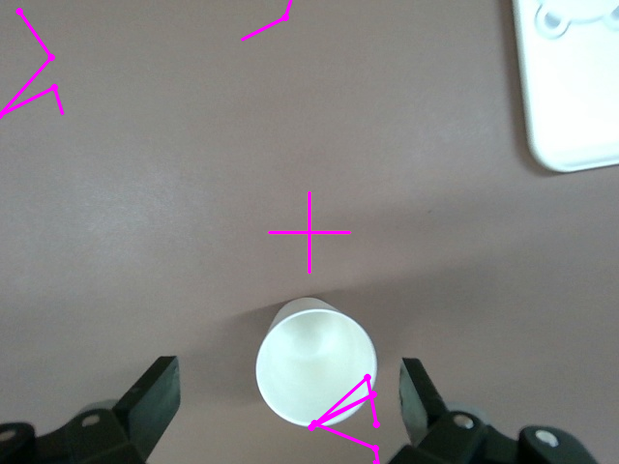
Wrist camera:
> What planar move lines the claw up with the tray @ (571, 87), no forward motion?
In the plane at right angles to the fingers, the tool must move to align with the tray @ (571, 87) by 238 millimeters right and 179 millimeters up.
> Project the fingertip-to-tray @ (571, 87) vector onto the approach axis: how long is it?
The forward offset of the tray @ (571, 87) from the gripper's fingertips along the tool axis is 181 millimeters.
